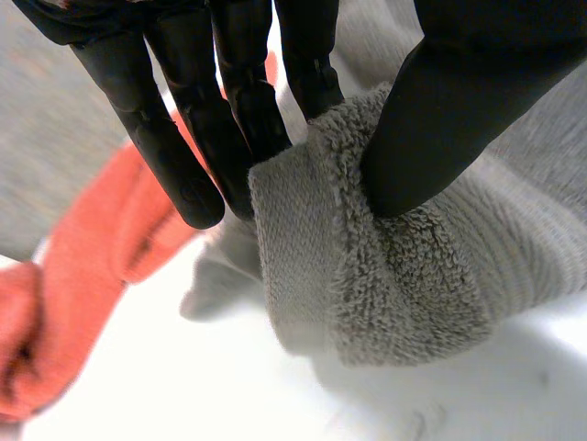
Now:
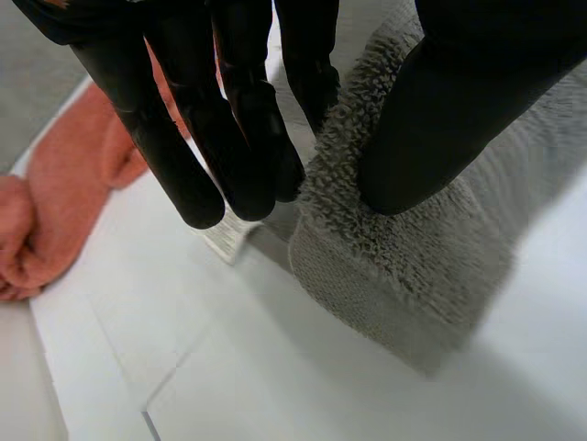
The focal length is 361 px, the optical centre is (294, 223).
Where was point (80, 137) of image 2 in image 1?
[96, 219]
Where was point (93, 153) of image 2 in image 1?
[108, 239]
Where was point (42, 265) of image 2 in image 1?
[36, 383]
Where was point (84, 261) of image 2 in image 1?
[85, 382]
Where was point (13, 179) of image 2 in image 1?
[21, 270]
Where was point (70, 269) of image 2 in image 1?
[68, 390]
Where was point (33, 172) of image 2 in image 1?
[44, 259]
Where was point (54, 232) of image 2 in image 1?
[57, 338]
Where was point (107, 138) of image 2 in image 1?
[125, 221]
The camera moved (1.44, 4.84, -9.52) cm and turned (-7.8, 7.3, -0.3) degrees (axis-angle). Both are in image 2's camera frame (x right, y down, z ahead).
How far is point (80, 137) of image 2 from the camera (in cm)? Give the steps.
Same point in image 1: (96, 219)
Lens distortion: small
Without the rotation = (96, 219) rotated by (7.8, -7.3, 0.3) degrees = (29, 166)
Shift in x = 29 - 80 = -51 px
Pixels from centre = 29 - 294 = -265 px
Depth = (focal length * move right - pixels from centre * move ahead) / shift = (361 * 1.44 - (-265) * (-9.52)) / (-51) = (519.84 - 2522.8) / (-51) = -2002.96 / (-51) = 39.3 cm
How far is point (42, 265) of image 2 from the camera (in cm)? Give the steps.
Same point in image 1: (36, 383)
Lens distortion: small
Without the rotation = (36, 383) rotated by (7.8, -7.3, 0.3) degrees = (-25, 339)
Shift in y = 339 - 265 = 74 px
Pixels from centre = 339 - 223 = 116 px
Depth = (focal length * move down - pixels from centre * move ahead) / shift = (361 * 4.84 - 116 * (-9.52)) / 74 = (1747.24 - (-1104.32)) / 74 = 2851.56 / 74 = 38.5 cm
